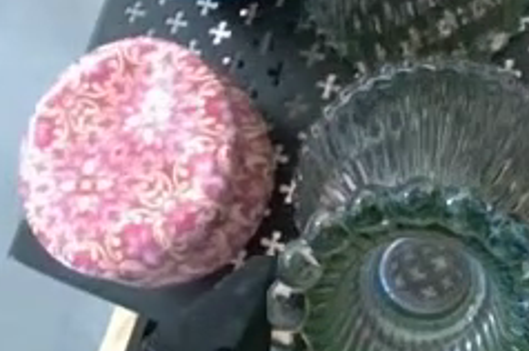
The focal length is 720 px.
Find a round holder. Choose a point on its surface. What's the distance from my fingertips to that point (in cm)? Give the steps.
Where the fingertips would meet: pixel (409, 309), depth ≈ 11.0 cm
Round holder: pixel (147, 152), depth ≈ 17.2 cm
Forward = object depth − fingertip depth = 17.2 − 11.0 = 6.2 cm
Right of the fingertips ≈ -5.7 cm
Down from the fingertips ≈ -2.7 cm
Distance = √(forward² + right² + down²) = √(6.2² + (-5.7)² + (-2.7)²) = 8.8 cm
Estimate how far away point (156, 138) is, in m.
0.17
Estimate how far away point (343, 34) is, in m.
0.19
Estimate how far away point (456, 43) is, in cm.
18.0
